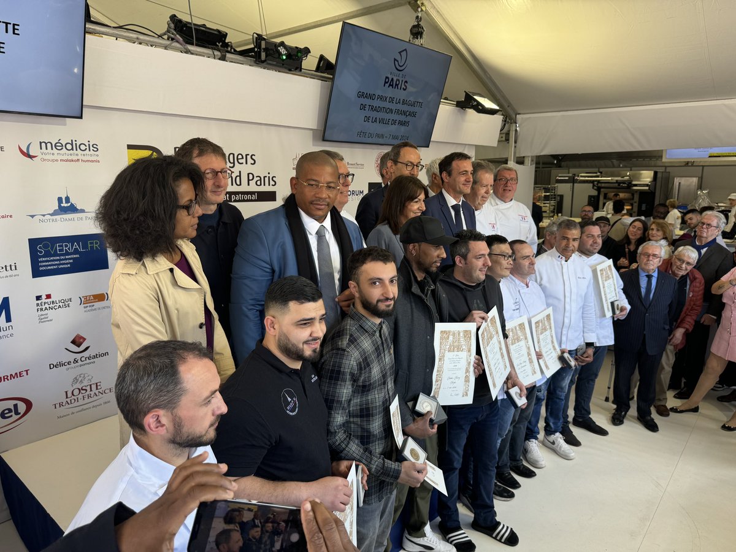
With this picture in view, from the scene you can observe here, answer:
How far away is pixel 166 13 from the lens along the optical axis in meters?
5.27

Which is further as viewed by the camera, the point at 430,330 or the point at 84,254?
the point at 84,254

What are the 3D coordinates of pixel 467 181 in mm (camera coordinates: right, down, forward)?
(673, -644, 3312)

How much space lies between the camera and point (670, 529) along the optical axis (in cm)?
303

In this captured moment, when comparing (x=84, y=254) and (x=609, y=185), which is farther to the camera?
(x=609, y=185)

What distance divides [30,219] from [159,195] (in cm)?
180

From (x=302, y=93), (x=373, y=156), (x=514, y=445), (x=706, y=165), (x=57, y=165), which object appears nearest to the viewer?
(x=57, y=165)

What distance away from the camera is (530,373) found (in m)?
3.07

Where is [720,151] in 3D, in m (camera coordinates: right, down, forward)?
(6.81, -2.41, 9.41)

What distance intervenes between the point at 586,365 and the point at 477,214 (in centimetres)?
162

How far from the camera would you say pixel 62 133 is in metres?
3.00

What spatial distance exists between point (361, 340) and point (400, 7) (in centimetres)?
467

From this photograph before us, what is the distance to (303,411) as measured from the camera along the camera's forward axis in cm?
159

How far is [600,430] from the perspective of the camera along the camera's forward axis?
13.9ft

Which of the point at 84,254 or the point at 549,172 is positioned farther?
the point at 549,172

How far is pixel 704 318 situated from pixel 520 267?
279cm

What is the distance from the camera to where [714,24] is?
455cm

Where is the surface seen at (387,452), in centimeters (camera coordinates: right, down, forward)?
(8, 75, 207)

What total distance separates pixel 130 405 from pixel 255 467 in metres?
0.43

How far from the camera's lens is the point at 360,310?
6.52 ft

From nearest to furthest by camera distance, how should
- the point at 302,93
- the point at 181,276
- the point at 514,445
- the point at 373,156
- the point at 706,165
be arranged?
the point at 181,276 → the point at 514,445 → the point at 302,93 → the point at 373,156 → the point at 706,165

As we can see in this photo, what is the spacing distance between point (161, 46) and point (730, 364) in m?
6.13

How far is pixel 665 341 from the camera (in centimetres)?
432
